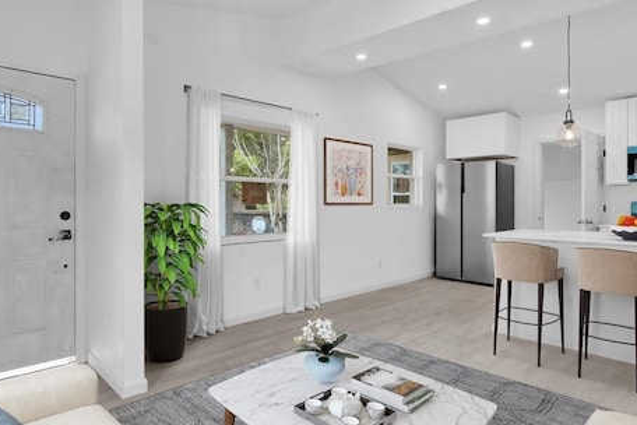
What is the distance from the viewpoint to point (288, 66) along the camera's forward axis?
4.73m

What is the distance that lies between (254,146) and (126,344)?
242 cm

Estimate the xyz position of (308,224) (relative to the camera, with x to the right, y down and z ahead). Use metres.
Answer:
(-0.12, 0.13, 4.88)

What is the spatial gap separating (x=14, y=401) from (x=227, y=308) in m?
2.71

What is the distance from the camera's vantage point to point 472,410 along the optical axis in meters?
1.78

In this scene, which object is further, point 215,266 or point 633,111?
point 633,111

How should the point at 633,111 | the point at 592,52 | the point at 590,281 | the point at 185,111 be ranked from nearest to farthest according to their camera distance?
the point at 590,281 < the point at 185,111 < the point at 592,52 < the point at 633,111

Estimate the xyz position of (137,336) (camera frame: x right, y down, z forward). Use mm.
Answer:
(-1204, 821, 2871)

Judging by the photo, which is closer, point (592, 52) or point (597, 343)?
point (597, 343)

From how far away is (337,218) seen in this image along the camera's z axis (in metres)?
5.40

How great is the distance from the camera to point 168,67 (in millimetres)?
3821

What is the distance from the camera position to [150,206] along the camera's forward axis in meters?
3.43

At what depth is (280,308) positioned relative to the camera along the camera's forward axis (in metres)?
4.74

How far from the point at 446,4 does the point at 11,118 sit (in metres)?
3.20

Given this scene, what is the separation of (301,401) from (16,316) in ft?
7.89

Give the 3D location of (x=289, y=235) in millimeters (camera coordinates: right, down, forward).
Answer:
(-317, 251, 4746)

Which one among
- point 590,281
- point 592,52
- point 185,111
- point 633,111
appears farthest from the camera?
point 633,111

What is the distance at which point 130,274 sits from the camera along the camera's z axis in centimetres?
281

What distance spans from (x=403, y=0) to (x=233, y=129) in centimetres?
200

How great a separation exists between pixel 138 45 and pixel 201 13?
1442 mm

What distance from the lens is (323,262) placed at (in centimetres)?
525

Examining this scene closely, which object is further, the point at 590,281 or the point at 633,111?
the point at 633,111

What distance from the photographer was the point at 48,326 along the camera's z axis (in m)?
3.20
